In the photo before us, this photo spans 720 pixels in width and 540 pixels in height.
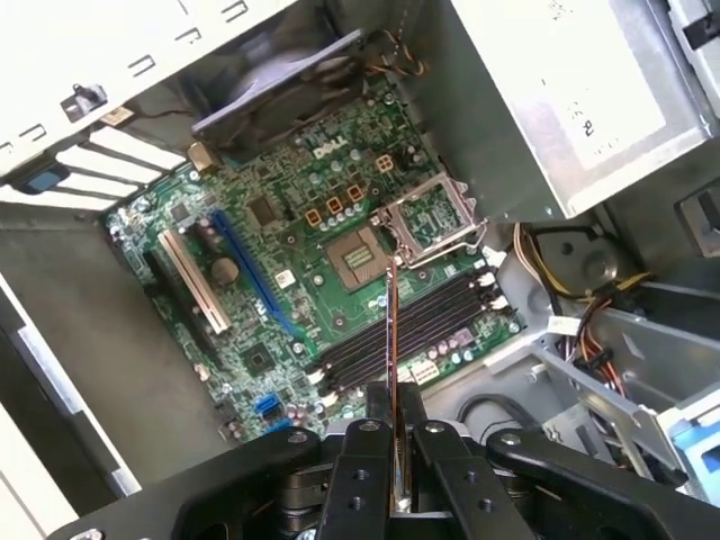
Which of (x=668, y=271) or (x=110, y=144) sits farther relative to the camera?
(x=668, y=271)

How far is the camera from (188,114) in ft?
0.800

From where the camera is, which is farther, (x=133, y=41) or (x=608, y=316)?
(x=608, y=316)

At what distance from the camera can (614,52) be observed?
200 millimetres

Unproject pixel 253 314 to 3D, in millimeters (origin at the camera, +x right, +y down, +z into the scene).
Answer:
(-85, 31, 352)

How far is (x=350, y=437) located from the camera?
111mm

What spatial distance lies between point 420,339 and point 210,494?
275mm

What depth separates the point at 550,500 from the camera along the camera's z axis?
98mm

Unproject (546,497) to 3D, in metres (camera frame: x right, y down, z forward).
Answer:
(0.042, 0.050, 0.099)

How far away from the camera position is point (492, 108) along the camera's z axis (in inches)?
8.59

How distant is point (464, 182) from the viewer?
0.328m

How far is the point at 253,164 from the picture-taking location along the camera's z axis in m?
0.341

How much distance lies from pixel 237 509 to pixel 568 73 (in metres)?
0.215

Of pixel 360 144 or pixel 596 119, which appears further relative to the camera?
pixel 360 144

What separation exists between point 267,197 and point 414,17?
0.166m

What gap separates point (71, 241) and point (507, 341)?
33.6 cm

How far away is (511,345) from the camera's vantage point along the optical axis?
1.204 feet
